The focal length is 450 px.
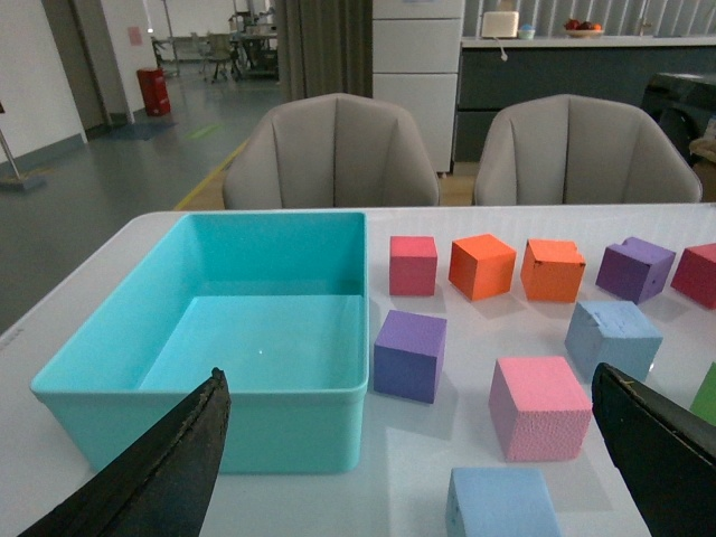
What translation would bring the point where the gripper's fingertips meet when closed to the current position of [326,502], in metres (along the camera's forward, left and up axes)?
(0.240, 0.033, -0.155)

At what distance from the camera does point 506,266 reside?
0.569 meters

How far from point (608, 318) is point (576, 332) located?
0.133 feet

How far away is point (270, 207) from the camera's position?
1005mm

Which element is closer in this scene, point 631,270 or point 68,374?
point 68,374

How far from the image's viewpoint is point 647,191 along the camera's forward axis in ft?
3.229

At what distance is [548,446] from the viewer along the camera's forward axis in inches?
14.10

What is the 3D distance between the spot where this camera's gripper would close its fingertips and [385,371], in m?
0.325

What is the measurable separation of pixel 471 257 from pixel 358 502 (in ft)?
1.055

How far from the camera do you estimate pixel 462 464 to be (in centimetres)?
37.0

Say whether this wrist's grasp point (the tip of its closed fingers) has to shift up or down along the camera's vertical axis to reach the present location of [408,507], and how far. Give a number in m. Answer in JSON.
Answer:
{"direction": "down", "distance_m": 0.156}

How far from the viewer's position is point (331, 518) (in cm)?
33.2

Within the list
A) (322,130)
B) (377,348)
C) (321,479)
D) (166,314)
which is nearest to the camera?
(321,479)

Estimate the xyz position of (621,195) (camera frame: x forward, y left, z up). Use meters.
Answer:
(1.024, -0.610, 0.183)

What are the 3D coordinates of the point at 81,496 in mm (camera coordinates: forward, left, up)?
(66, 41, -33)

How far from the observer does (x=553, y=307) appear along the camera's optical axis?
0.567 m

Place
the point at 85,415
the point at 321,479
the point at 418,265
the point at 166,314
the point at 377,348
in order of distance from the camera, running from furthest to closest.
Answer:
the point at 418,265 → the point at 166,314 → the point at 377,348 → the point at 321,479 → the point at 85,415

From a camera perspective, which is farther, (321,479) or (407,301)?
(407,301)

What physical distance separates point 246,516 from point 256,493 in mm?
19

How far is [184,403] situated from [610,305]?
0.474m

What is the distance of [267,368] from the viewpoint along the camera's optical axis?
474 millimetres

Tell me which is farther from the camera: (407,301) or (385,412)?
(407,301)

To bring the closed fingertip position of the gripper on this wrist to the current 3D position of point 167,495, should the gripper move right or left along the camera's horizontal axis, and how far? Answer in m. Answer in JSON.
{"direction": "left", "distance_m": 0.041}

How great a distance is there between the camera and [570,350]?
0.485 meters

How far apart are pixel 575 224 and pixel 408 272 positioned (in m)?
0.413

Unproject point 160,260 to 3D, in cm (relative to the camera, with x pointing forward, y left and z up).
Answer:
(49.8, 22.1, 1.6)

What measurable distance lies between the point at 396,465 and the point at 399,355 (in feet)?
0.304
